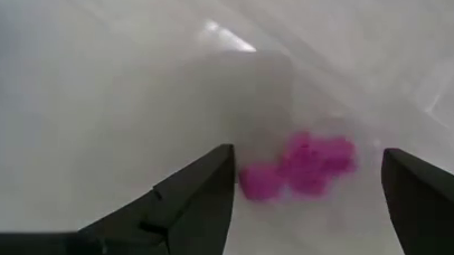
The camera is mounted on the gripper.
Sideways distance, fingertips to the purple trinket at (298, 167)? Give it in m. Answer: left 0.003 m
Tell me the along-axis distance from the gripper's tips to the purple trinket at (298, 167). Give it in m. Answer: ~0.011 m
